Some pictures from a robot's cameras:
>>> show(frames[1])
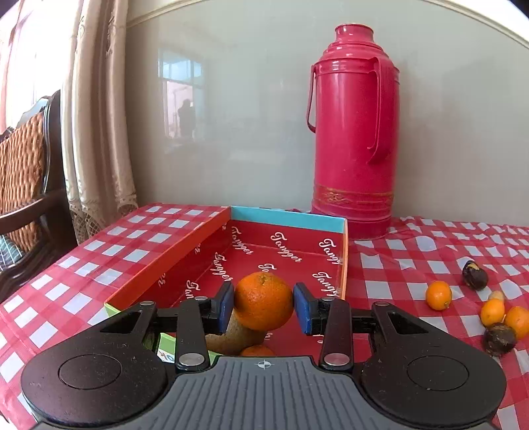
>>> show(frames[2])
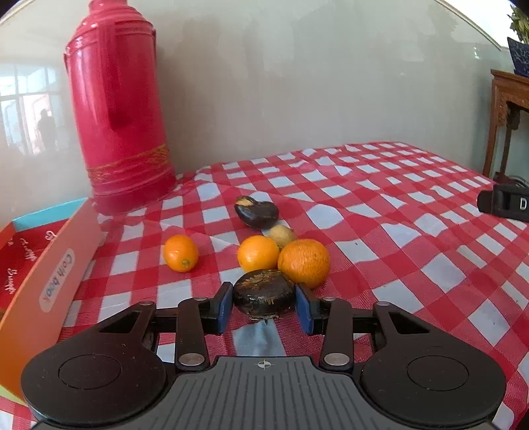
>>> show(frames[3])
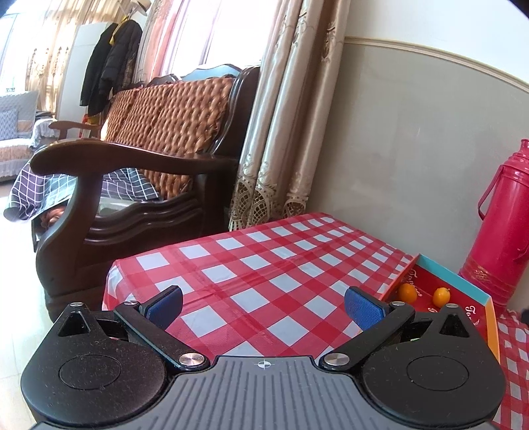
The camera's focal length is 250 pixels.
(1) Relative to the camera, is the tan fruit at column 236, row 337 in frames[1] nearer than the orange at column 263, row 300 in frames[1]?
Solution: No.
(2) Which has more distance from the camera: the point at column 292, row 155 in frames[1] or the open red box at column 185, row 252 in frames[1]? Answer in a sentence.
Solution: It's the point at column 292, row 155 in frames[1].
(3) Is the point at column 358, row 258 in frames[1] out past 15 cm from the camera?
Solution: Yes.
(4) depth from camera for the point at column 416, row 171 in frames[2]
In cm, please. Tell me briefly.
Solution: Somewhere near 38.2 cm.
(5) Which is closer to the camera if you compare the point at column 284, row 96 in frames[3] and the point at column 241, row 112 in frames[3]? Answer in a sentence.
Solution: The point at column 284, row 96 in frames[3] is in front.
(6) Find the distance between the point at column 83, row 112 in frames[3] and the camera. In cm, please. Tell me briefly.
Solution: About 158.9 cm.
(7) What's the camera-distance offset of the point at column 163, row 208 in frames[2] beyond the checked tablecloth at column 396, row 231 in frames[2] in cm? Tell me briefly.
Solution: Approximately 10.5 cm.
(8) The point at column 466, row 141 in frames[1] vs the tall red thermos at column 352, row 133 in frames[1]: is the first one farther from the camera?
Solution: Yes.
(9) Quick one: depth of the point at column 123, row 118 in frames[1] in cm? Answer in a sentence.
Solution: It's 49.8 cm away.
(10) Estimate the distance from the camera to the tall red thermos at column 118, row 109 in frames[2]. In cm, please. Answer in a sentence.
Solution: The depth is 25.3 cm.
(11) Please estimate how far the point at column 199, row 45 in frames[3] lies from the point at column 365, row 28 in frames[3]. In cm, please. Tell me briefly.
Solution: Approximately 102.3 cm.
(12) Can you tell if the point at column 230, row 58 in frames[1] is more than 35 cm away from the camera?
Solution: Yes.
